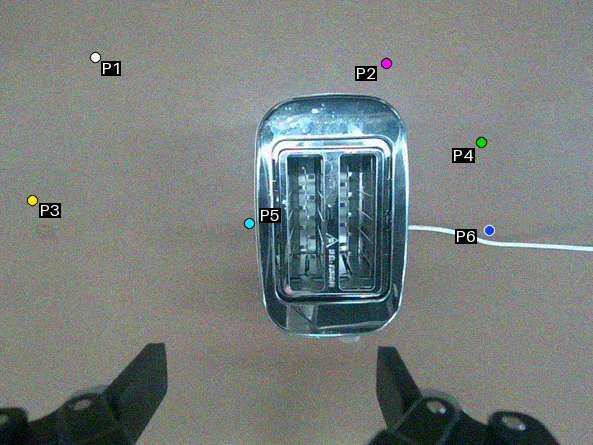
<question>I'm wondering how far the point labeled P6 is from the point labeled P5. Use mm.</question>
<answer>Approximately 365 millimeters</answer>
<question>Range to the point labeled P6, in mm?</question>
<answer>Approximately 542 millimeters</answer>
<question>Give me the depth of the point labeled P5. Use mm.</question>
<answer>Approximately 546 millimeters</answer>
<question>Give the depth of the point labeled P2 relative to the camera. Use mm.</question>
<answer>Approximately 506 millimeters</answer>
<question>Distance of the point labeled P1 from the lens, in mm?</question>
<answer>Approximately 511 millimeters</answer>
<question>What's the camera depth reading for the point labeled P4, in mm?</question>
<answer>Approximately 521 millimeters</answer>
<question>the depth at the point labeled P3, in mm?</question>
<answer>Approximately 543 millimeters</answer>
